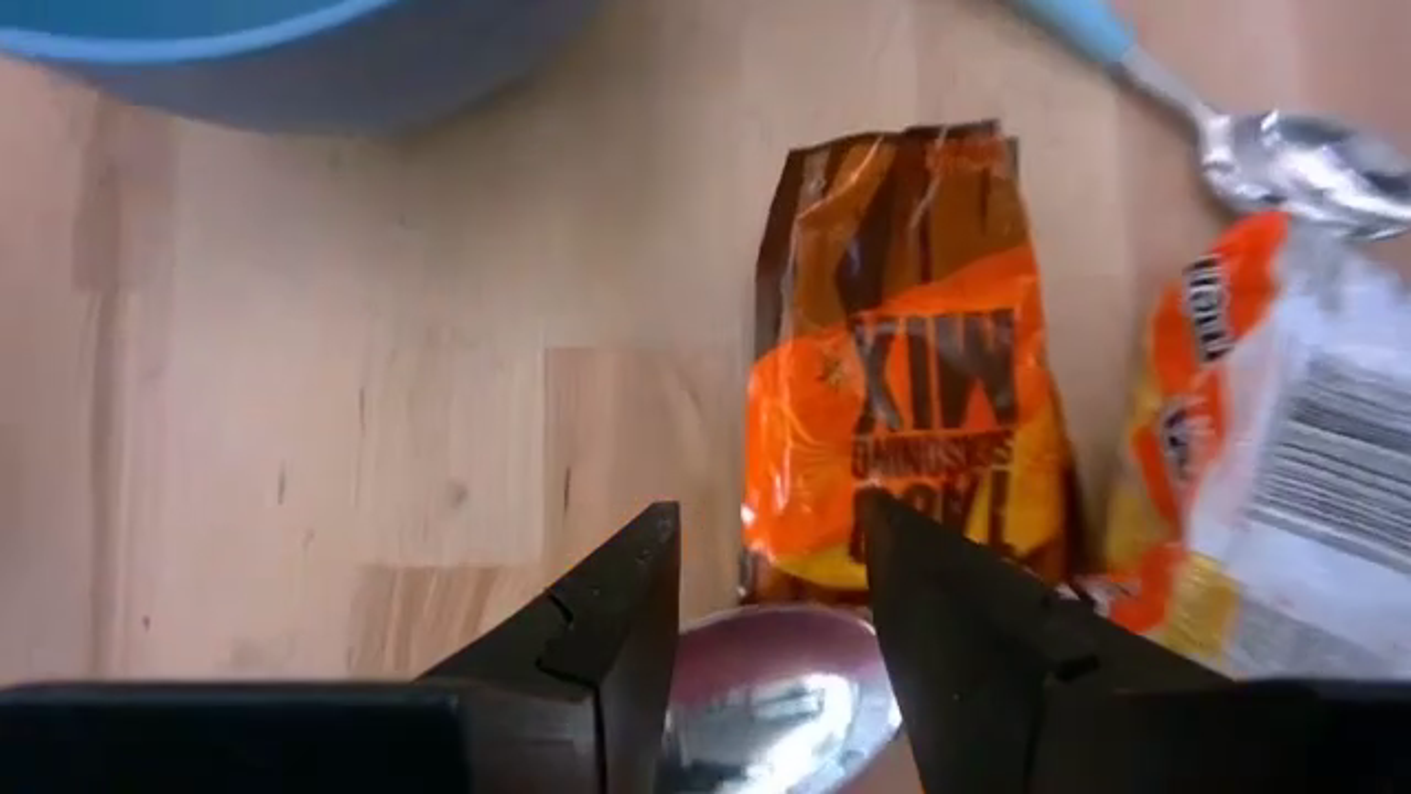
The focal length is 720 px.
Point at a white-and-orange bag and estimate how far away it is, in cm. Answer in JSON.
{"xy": [1279, 486], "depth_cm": 10.3}
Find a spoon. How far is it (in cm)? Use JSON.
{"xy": [772, 689], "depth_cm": 13.3}
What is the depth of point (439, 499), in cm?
15.7
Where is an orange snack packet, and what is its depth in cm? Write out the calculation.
Position in the image: (905, 376)
Endpoints: (748, 382), (1046, 347)
Span in the image = sqrt((1046 - 748)**2 + (382 - 347)**2) = 300 px
Real span ~ 5.7 cm
Depth = focal length * real span / span in the image = 720 * 5.7 / 300 = 13.7 cm
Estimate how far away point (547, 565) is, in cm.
15.6
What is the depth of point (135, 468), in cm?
15.8
